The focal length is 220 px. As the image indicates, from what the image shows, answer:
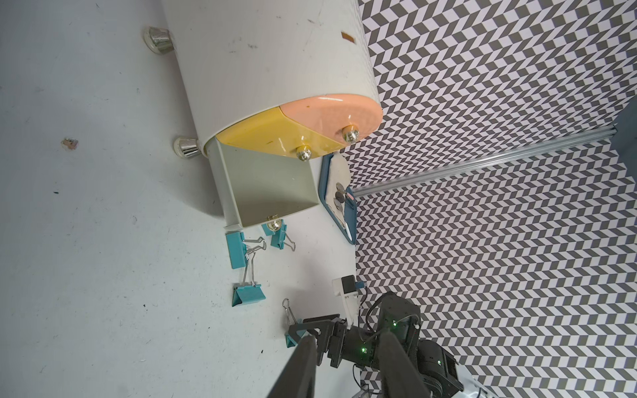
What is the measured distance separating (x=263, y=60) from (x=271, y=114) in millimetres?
45

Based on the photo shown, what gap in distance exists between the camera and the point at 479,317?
29.28 inches

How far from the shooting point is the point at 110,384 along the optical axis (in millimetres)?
203

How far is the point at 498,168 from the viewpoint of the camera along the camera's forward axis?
2.849ft

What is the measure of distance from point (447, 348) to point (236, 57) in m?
0.92

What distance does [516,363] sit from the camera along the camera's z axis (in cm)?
67.1

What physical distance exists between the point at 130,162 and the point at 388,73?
22.53 inches

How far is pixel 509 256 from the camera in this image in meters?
0.77

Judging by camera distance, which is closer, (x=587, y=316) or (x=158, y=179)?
(x=158, y=179)

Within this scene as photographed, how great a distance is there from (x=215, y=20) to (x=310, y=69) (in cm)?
10.5

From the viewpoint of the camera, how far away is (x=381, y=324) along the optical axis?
0.37 meters

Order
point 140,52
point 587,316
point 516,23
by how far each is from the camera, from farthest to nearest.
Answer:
point 587,316
point 516,23
point 140,52

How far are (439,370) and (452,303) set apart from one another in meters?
0.51

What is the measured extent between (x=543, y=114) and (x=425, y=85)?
0.42 m

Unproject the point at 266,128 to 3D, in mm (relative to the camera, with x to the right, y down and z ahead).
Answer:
(-70, -80, 237)

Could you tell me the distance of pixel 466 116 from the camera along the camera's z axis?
27.84 inches

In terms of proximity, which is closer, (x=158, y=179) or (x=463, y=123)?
(x=158, y=179)

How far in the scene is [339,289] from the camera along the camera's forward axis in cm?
42.7

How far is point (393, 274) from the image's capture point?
897mm

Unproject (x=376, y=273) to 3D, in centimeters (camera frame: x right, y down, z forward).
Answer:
(17.9, 24.7, 92.4)

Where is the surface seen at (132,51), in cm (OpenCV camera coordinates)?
(-24.0, -17.7, 26.7)

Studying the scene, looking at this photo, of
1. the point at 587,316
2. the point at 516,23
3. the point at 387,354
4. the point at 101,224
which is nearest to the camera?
the point at 387,354

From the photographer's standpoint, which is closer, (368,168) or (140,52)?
(140,52)
